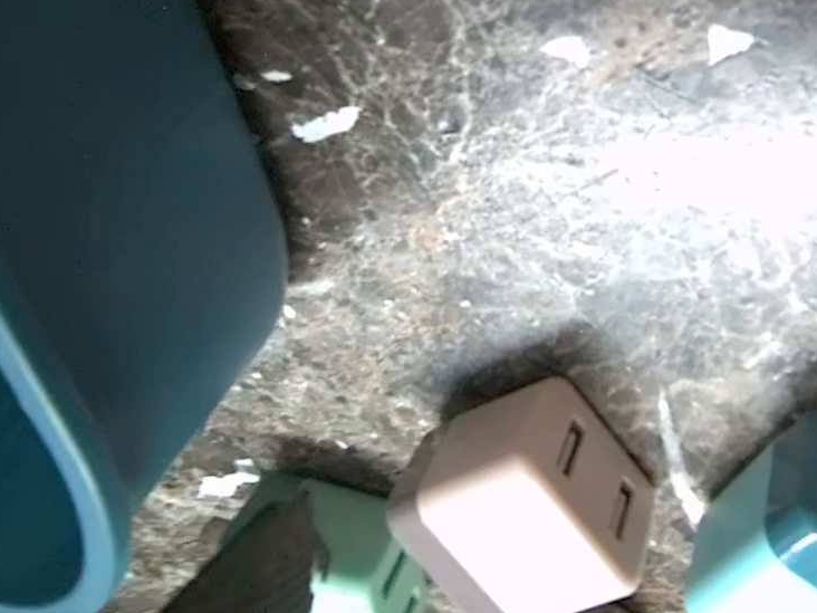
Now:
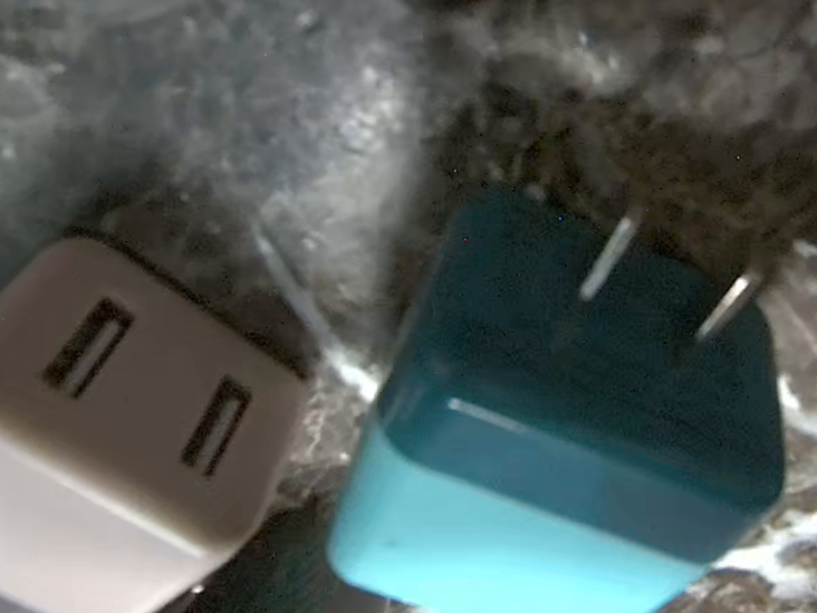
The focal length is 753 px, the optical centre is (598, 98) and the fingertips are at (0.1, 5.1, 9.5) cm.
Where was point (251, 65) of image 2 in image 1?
[702, 314]
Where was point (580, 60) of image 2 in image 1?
out of view
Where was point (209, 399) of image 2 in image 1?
[616, 492]
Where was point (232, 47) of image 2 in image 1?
[696, 304]
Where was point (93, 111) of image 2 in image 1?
[597, 315]
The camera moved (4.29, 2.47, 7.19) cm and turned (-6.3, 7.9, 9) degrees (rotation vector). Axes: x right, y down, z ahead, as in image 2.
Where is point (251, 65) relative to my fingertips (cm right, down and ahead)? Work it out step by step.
Same point in image 1: (702, 314)
Lens distortion: small
Corrected for the turn = (702, 314) rotated by (6.3, -7.9, -9) degrees = (622, 215)
Parallax in x = 622 − 251 = 371 px
Pixels from centre = 622 − 598 = 24 px
Depth = (focal length × move right − pixels from centre × move ahead) / parallax = (753 × 4.29 − 24 × 7.19) / 371 = (3230.37 − 172.56) / 371 = 3057.81 / 371 = 8.2 cm
Right of the camera = (x − centre x) × depth / focal length = (251 − 598) × 8.2 / 753 = -3.8 cm
Down from the camera = (y − centre y) × depth / focal length = (65 − 98) × 8.2 / 753 = -0.4 cm
Offset = (right, down, depth) − fingertips = (-3.8, -0.4, 8.2) − (0.1, 5.1, 9.5) = (-3.9, -5.5, -1.3) cm
Would closing now pinch that exact spot? no
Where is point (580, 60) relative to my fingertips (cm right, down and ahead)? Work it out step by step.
Same point in image 1: out of view, so can't triangulate
Depth by eye ≈ 7.9 cm
Right of the camera = (x − centre x) × depth / focal length = (580 − 598) × 7.9 / 753 = -0.2 cm
Down from the camera = (y − centre y) × depth / focal length = (60 − 98) × 7.9 / 753 = -0.4 cm
Offset = (right, down, depth) − fingertips = (-0.2, -0.4, 7.9) − (0.1, 5.1, 9.5) = (-0.3, -5.5, -1.6) cm
Would closing now pinch that exact spot? no
